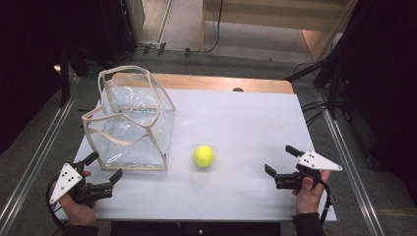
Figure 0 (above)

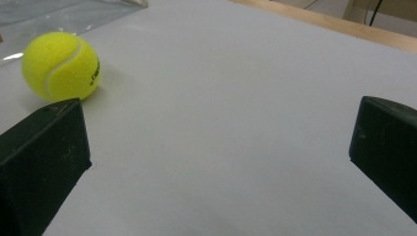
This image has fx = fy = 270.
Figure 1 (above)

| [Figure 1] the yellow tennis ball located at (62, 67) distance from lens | 22 cm |
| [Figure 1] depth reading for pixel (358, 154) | 9 cm |
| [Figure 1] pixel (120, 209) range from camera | 18 cm |
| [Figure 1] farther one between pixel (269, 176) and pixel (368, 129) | Pixel (269, 176) |
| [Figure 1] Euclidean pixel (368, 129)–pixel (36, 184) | 9 cm |
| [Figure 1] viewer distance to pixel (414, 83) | 29 cm |
